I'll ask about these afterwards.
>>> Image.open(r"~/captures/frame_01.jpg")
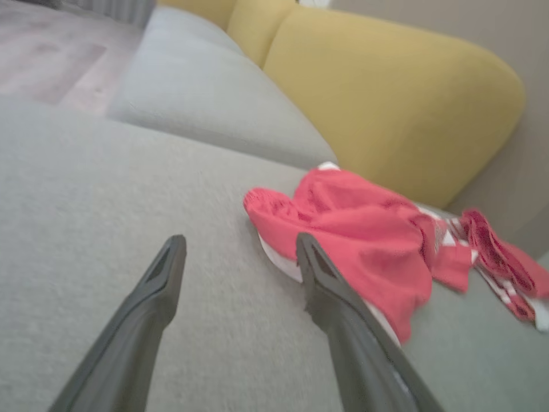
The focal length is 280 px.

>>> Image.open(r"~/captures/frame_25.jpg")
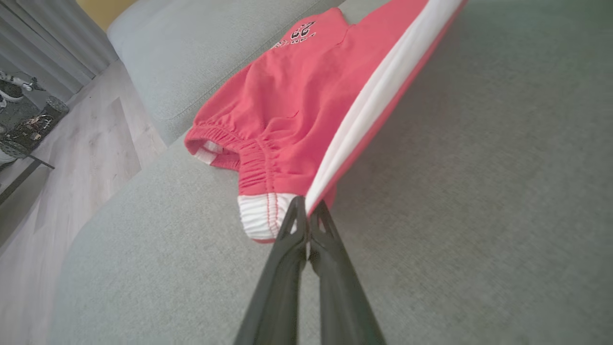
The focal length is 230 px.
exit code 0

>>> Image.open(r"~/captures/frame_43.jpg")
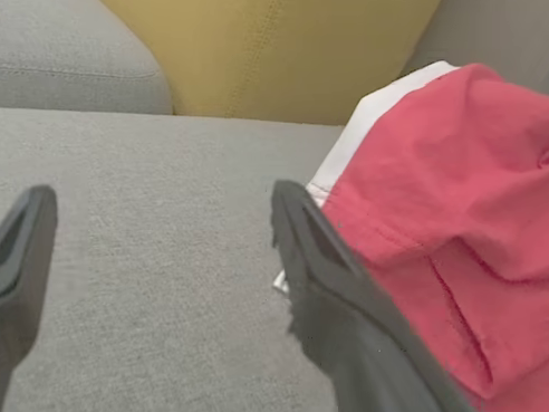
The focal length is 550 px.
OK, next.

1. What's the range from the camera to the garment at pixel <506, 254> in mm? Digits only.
280
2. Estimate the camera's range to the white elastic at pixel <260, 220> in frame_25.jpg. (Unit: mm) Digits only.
128
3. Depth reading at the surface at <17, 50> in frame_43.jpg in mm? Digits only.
505
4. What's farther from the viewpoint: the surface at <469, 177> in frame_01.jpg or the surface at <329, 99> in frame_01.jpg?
surface at <329, 99> in frame_01.jpg
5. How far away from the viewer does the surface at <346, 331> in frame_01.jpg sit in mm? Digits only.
68
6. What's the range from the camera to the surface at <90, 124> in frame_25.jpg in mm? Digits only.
1755
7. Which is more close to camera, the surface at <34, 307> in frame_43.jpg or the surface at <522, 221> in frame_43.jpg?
surface at <34, 307> in frame_43.jpg
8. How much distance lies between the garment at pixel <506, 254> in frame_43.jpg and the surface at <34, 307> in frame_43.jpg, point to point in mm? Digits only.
245
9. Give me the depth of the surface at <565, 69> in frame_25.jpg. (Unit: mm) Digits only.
163
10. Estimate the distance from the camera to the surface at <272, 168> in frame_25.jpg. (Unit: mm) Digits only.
148
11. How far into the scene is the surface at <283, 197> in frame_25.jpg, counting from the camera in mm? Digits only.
131
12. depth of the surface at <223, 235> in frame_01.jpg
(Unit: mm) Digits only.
248
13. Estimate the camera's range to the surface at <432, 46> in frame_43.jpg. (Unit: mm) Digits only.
816
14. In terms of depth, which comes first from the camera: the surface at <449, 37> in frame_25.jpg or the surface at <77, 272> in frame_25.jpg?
surface at <449, 37> in frame_25.jpg
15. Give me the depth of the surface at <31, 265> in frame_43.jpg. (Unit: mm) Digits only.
82
